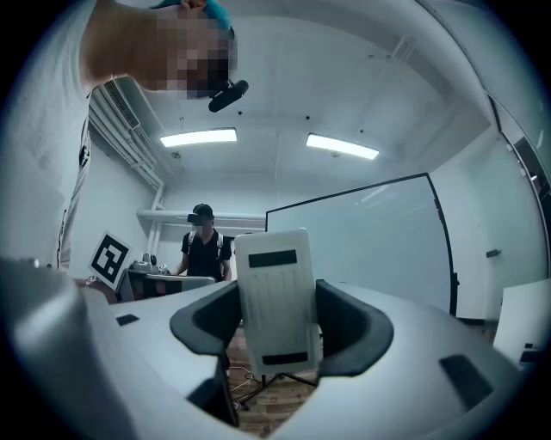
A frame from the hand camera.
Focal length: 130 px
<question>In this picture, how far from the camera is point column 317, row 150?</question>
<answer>2.38 m</answer>
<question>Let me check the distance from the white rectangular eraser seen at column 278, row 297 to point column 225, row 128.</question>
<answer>2.00 m</answer>
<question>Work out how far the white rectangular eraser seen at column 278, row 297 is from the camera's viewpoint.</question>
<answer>0.08 m</answer>
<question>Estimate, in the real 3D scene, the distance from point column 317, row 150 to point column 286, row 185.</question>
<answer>1.04 m</answer>
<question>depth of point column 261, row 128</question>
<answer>1.97 m</answer>
